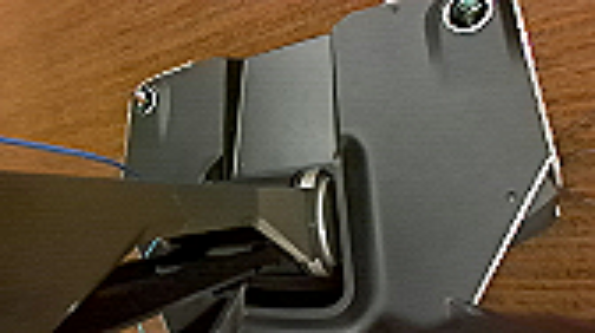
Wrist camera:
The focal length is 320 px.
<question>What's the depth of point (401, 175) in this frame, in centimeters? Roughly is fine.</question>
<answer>It's roughly 39 cm from the lens.</answer>
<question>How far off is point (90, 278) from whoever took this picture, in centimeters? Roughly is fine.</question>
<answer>Point (90, 278) sits about 18 cm away.</answer>
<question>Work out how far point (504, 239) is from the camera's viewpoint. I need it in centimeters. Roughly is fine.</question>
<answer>Roughly 33 cm from the viewpoint.</answer>
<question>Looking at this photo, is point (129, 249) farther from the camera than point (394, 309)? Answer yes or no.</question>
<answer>No.</answer>
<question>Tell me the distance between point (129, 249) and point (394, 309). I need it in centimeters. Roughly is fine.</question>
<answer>Around 30 cm.</answer>
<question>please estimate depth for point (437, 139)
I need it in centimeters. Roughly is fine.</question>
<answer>The camera is 39 cm from point (437, 139).</answer>
